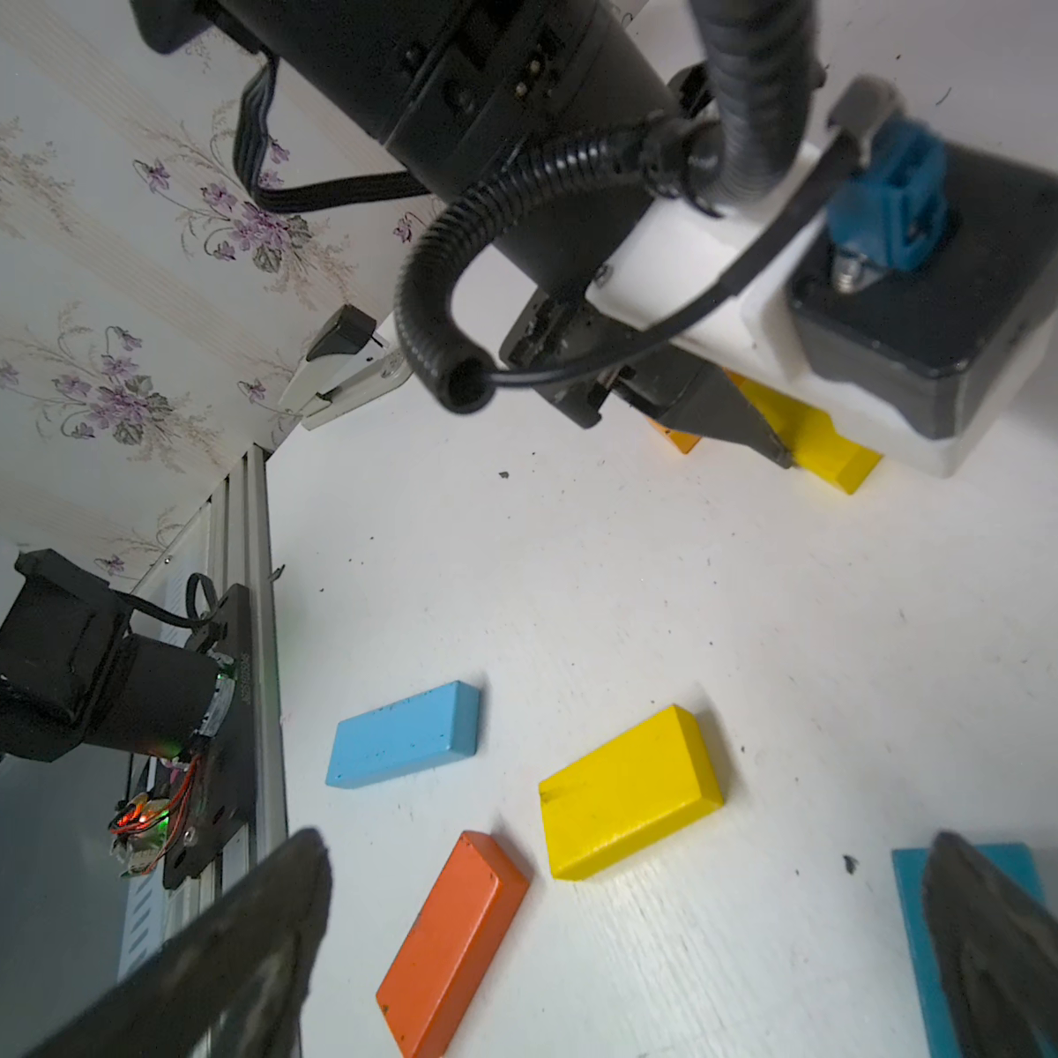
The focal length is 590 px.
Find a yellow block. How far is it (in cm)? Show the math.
Position in the image: (639, 787)
Endpoints: (546, 837), (706, 751)
Size in pixels = sqrt((706 - 546)**2 + (837 - 751)**2) = 182 px
Real size ~ 6.2 cm
Depth = focal length * real size / size in pixels = 590 * 6.2 / 182 = 20.1 cm
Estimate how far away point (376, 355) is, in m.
0.47
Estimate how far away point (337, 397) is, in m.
0.50
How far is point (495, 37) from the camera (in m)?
0.13
